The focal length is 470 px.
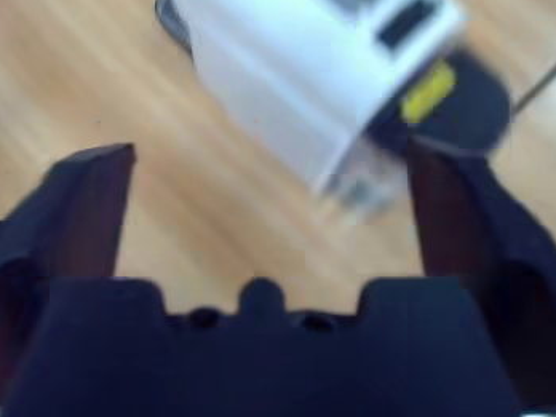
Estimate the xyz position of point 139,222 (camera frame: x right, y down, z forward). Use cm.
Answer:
(-13.1, 1.3, 45.0)

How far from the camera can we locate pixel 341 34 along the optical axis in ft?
0.887

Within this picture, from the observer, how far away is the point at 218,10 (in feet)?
1.054

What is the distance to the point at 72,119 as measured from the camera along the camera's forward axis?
0.465m

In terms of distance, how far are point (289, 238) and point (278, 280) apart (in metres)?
0.040

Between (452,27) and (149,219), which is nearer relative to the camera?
(452,27)

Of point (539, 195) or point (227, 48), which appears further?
point (539, 195)

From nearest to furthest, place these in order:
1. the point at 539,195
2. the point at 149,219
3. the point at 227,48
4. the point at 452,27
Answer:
the point at 452,27 → the point at 227,48 → the point at 149,219 → the point at 539,195

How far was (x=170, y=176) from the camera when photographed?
46.1 cm

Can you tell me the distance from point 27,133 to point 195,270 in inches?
8.52

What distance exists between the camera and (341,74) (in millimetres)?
282

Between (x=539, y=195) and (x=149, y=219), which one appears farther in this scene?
(x=539, y=195)

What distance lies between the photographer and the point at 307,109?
1.082ft

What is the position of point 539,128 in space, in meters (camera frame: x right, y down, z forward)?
(0.274, -0.084, 0.499)

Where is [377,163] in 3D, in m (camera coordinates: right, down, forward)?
(0.069, -0.031, 0.329)

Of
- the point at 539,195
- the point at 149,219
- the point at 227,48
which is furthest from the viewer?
the point at 539,195

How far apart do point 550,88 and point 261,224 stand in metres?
0.347

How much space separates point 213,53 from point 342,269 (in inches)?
9.02

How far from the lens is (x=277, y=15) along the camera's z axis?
28.6 centimetres

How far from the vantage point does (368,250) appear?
0.460 metres

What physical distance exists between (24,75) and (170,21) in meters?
0.159

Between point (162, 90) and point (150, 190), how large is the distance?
107mm

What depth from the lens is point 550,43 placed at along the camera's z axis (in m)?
0.523
